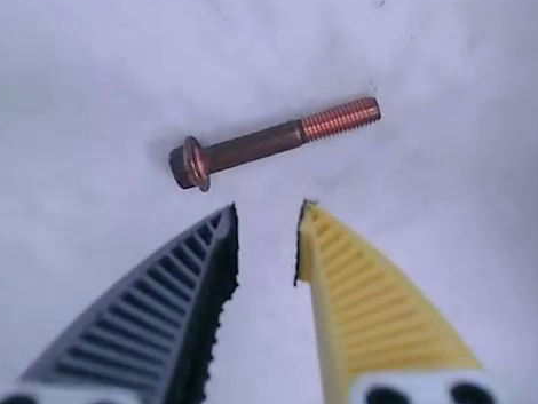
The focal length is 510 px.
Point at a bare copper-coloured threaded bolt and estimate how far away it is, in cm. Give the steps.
Location: (275, 141)
Edges: (172, 169), (369, 124)
Apparent span = √((369 − 172)² + (169 − 124)²) = 202 px
True span ≈ 7.4 cm
Depth = focal length × true span ÷ apparent span = 510 × 7.4 ÷ 202 = 18.7 cm
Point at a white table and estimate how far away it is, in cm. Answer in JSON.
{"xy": [46, 2], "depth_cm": 17.0}
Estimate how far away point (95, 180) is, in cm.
20.1
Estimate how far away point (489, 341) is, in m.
0.243
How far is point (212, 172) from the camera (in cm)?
19.0
